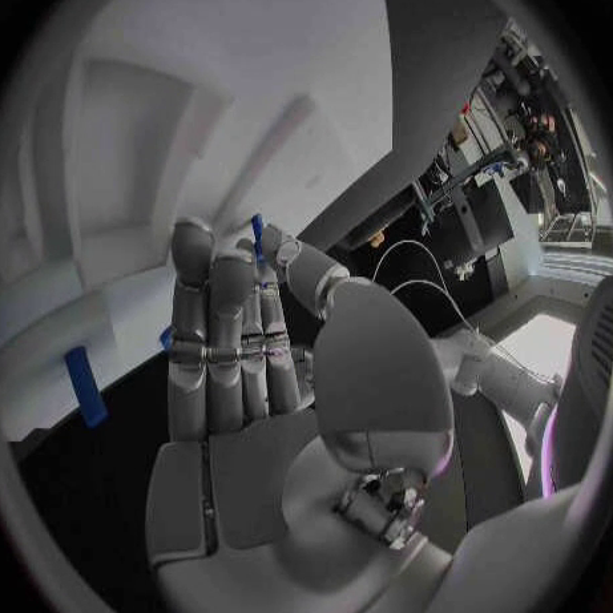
**0.22 meters — is the surface at <357, 137> closer than that to the camera? Reply YES or NO.**
YES.

**Give me the depth of the surface at <283, 190>.**
Its depth is about 0.121 meters.

**Which is more close to camera, the surface at <234, 145> or the surface at <142, 306>?**
The surface at <234, 145> is closer.

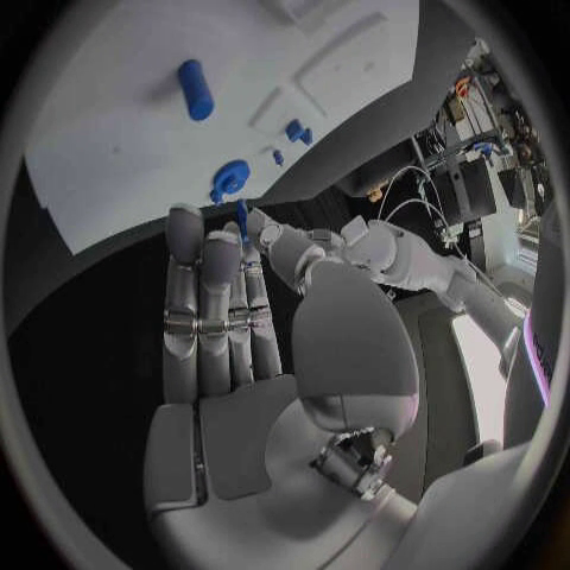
**0.3 meters — is the surface at <257, 145> closer than that to the camera? Reply YES or NO.**
YES.

**Give me the depth of the surface at <320, 164>.**
Its depth is about 0.383 meters.

**Which is more close to camera, the surface at <355, 172> or the surface at <293, 146>?**
The surface at <293, 146> is closer.

